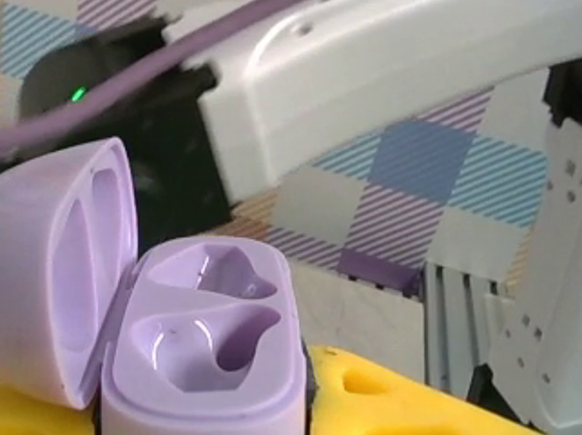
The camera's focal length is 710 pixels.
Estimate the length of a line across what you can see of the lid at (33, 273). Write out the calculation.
Physical size ≈ 2.7 cm
Endpoints: (3, 383), (68, 149)
Size in pixels = √((68 − 3)² + (383 − 149)²) = 243 px
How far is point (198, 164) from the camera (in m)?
0.24
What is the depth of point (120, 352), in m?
0.07
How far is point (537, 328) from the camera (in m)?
0.39
